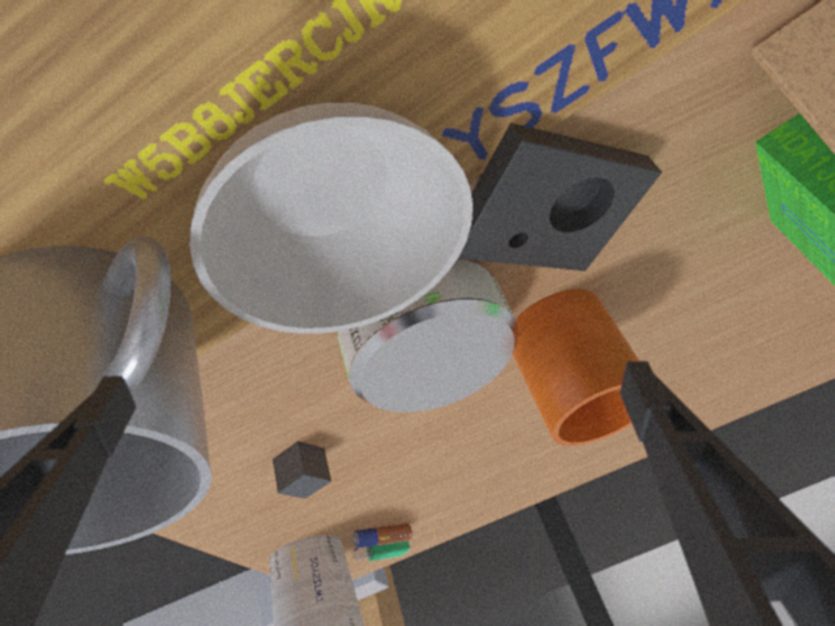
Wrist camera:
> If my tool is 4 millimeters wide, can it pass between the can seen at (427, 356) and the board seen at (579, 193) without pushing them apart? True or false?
true
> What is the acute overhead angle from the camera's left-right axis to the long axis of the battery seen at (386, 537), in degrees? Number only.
22
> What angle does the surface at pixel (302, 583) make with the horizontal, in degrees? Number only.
87
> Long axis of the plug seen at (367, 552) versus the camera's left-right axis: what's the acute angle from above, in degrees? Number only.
21
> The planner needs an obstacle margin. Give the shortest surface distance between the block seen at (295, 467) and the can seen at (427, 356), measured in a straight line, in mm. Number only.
82
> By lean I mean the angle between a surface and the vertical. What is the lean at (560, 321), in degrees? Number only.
1
